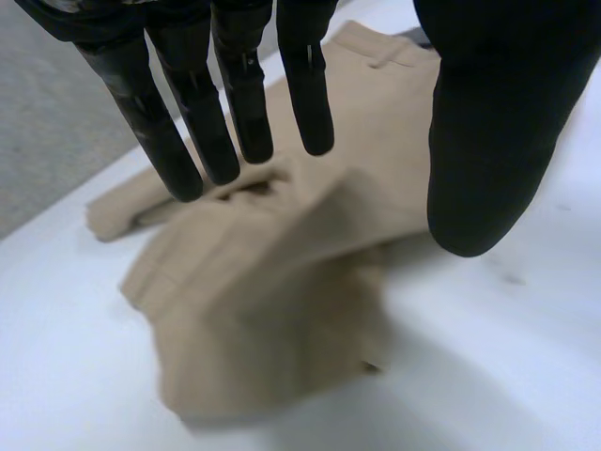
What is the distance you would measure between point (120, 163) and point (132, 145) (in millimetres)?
51

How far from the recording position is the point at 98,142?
0.652 metres

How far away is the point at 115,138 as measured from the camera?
667 millimetres

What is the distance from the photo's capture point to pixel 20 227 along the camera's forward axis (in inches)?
24.24

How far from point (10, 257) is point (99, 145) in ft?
0.770

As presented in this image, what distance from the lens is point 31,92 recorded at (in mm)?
577

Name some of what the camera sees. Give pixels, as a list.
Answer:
- rumpled leg cloth (273, 283)

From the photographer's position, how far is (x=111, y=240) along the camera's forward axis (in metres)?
0.453

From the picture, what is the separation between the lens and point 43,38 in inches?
22.33

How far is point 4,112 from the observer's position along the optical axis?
0.565 m

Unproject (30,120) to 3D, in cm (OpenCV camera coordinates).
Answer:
(-43.5, -17.3, 58.6)

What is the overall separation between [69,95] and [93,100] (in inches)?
1.36

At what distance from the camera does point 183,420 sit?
0.830ft

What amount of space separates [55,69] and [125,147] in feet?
0.513

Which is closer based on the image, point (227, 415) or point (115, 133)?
point (227, 415)

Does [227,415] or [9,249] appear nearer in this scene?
[227,415]

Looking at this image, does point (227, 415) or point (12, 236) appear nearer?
point (227, 415)

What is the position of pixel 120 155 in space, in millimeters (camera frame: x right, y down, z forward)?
(-335, -135, 679)
